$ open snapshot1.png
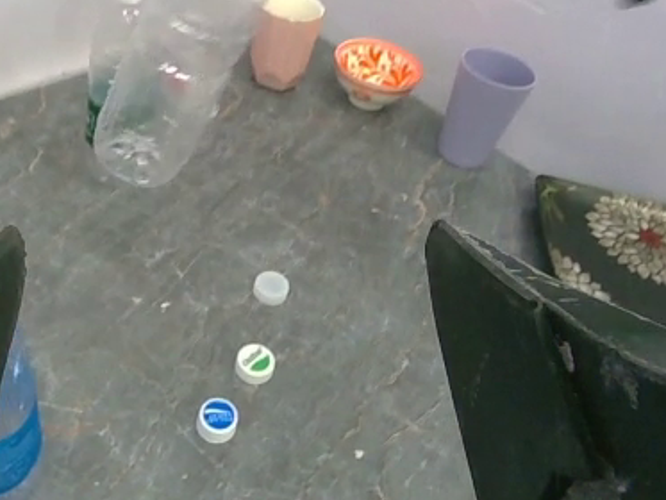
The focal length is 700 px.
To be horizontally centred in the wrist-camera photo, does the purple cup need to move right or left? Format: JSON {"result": "left"}
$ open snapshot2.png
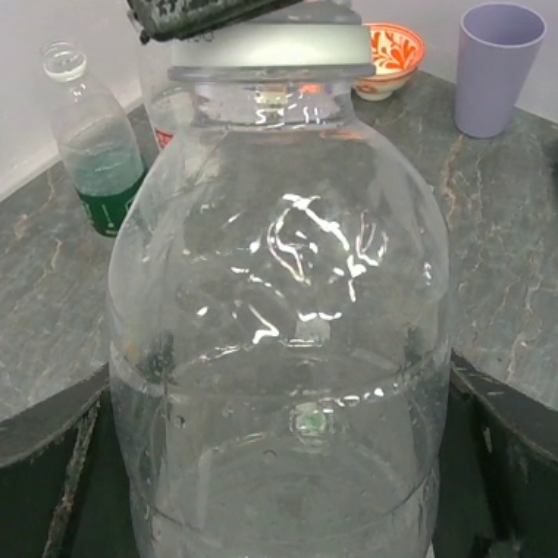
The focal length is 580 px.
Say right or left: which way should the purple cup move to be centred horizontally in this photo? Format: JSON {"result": "left"}
